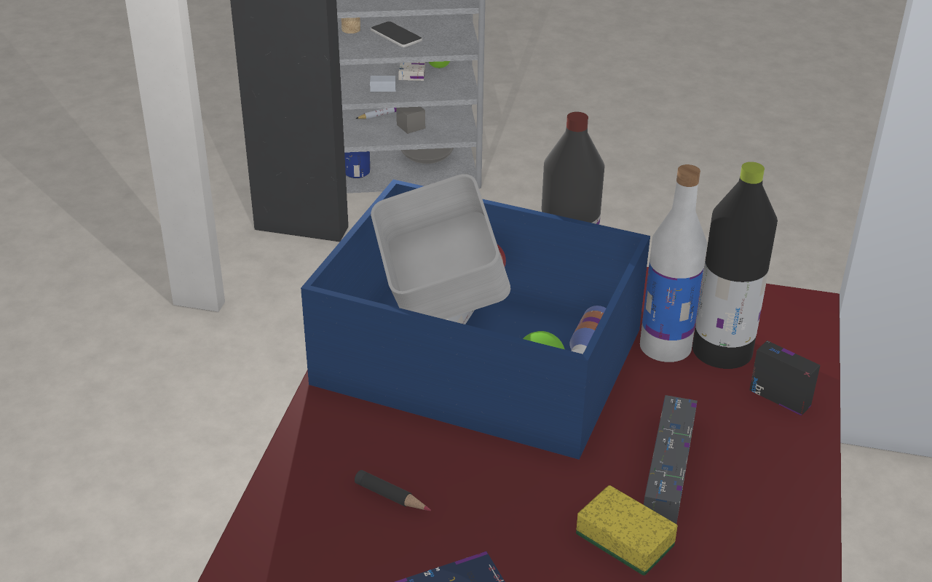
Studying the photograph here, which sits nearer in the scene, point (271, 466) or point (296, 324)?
point (271, 466)

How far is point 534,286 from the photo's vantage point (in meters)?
1.926

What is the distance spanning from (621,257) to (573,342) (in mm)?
143

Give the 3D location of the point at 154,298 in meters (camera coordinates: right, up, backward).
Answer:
(-0.794, -0.019, -3.247)

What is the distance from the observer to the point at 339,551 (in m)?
1.551

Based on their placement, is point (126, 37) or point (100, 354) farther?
point (126, 37)

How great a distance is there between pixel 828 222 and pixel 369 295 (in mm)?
2027

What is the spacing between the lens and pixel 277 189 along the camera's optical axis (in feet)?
11.160

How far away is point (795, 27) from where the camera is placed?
4.600m

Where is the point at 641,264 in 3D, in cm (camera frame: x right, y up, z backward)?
(24.8, 3.7, -179.5)

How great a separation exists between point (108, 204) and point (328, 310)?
208.6cm

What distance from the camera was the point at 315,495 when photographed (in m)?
1.625

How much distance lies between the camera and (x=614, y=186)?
3.707 m

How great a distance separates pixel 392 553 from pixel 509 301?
533 millimetres

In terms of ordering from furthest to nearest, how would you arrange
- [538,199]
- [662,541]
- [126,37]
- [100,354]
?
1. [126,37]
2. [538,199]
3. [100,354]
4. [662,541]

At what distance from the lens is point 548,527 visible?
1.586 meters

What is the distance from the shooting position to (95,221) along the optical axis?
11.581 ft
